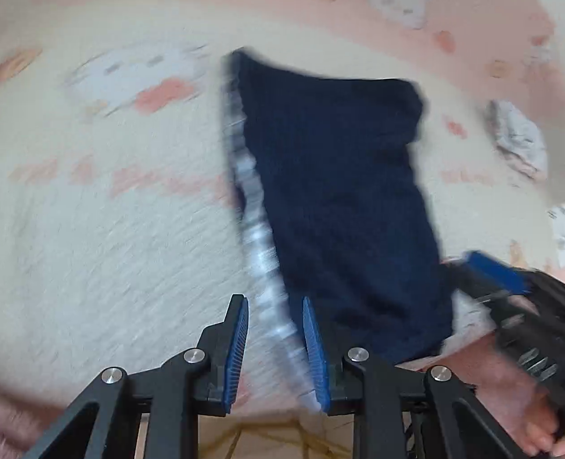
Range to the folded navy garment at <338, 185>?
Roughly 0.227 m.
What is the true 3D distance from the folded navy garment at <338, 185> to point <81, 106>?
Roughly 0.241 m.
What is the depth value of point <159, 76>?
Roughly 0.214 m.
